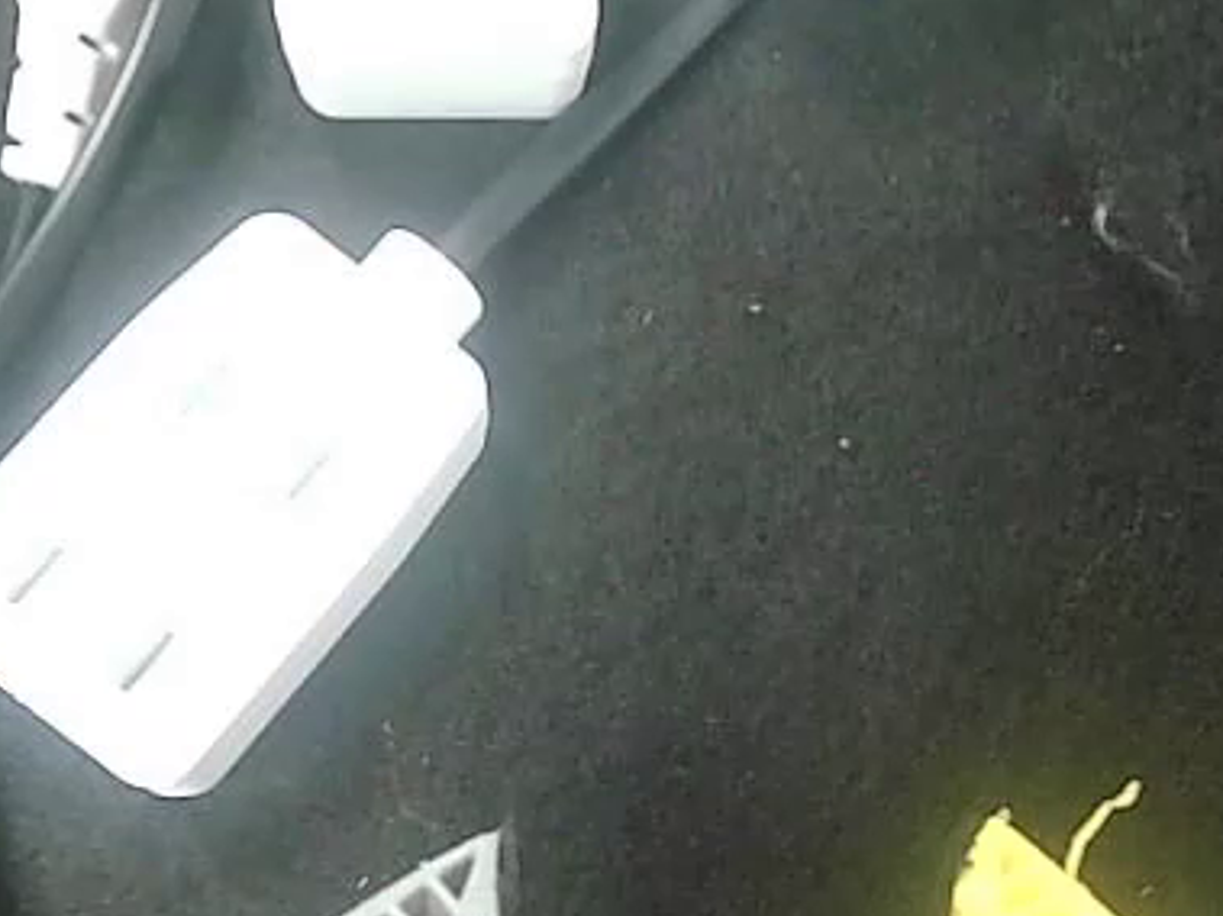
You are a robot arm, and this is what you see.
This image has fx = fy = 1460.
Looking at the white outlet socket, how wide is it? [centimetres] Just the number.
3.2
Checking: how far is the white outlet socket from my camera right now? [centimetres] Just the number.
13.2
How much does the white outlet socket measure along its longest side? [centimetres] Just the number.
5.7
